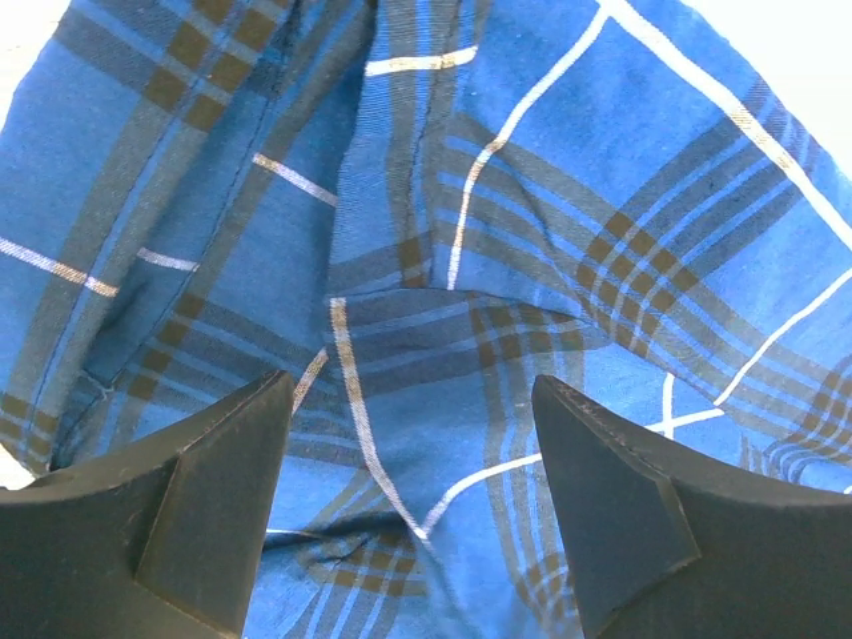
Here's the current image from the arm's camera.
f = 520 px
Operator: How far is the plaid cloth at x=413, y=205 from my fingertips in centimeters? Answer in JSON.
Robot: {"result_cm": 5.1}
